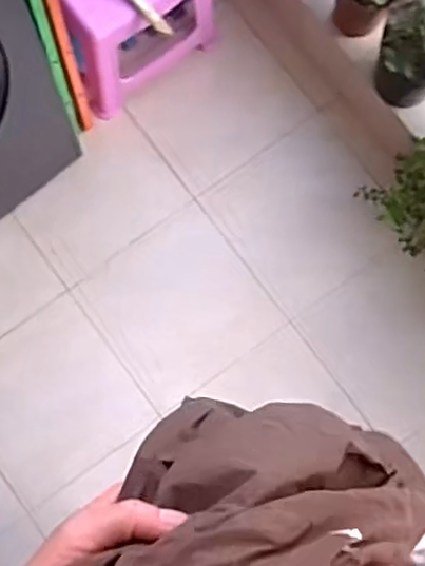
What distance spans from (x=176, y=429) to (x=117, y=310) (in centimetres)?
95.1

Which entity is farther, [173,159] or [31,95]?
[173,159]

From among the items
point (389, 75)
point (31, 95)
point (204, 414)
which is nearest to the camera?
point (204, 414)

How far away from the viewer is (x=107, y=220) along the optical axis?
1.432m

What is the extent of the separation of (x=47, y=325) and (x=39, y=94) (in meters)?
0.411

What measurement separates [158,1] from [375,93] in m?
0.412

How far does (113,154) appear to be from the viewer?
1.428 m

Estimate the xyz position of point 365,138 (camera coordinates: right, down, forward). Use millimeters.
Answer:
(281, -261, 1402)

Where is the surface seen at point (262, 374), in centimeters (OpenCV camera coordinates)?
(8.9, 17.1, 131.8)

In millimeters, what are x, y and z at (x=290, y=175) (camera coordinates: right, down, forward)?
(142, -193, 1387)

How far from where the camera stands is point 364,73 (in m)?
1.364

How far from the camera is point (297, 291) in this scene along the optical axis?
1.414 meters

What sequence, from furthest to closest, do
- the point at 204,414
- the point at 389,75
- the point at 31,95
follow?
the point at 389,75
the point at 31,95
the point at 204,414

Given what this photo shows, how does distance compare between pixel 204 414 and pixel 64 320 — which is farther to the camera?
pixel 64 320

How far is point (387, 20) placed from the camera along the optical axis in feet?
4.176

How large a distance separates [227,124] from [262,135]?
7.0cm

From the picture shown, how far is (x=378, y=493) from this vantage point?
0.382 metres

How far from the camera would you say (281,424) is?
0.424 metres

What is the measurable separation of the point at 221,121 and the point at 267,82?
0.107 m

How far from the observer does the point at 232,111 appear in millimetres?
1404

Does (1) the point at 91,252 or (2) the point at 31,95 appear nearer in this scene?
(2) the point at 31,95

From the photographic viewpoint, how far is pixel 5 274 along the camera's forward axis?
1.465m

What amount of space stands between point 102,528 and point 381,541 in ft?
0.470
